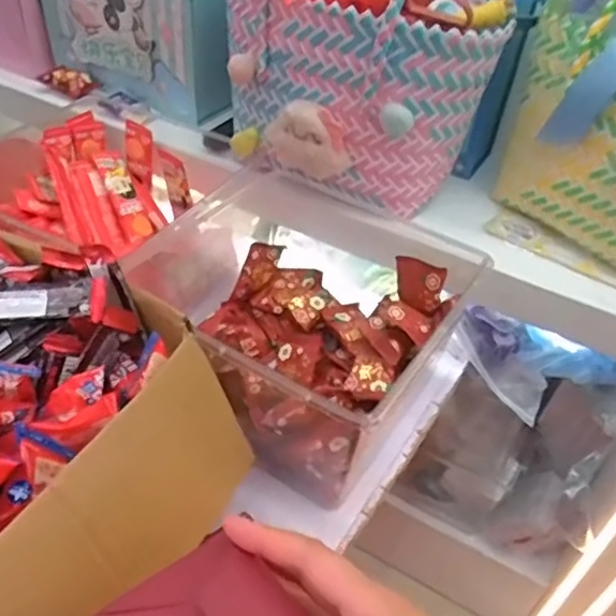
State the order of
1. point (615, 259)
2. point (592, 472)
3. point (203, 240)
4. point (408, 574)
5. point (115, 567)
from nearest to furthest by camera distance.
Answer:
point (115, 567) → point (615, 259) → point (203, 240) → point (592, 472) → point (408, 574)

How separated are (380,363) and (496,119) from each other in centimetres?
40.2

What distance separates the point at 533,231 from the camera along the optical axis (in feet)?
2.286

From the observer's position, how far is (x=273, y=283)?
0.689 metres

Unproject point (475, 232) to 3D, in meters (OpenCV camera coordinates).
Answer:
(0.179, -0.081, 0.675)

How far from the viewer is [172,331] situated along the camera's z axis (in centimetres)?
45.7

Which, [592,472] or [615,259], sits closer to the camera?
[615,259]

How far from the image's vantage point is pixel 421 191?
66.7 cm

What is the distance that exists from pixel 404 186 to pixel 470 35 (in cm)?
15.5

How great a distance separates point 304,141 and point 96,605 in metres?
0.441

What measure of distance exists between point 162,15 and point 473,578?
896 millimetres

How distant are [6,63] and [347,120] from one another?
0.559 m

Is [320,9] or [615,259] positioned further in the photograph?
[615,259]

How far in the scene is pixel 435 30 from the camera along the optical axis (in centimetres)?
55.2

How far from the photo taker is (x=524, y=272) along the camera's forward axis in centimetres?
63.1

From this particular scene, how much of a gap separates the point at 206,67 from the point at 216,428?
50.0cm

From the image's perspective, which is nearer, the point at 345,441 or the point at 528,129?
the point at 345,441

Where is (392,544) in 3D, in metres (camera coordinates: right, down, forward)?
(0.134, 0.377, 1.008)

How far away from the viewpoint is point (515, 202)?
0.711 metres

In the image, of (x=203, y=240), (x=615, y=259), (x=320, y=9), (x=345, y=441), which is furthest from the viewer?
(x=203, y=240)

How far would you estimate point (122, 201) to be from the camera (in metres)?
0.746

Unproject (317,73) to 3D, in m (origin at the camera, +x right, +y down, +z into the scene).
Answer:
(0.009, -0.226, 0.611)

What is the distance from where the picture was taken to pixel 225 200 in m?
0.727
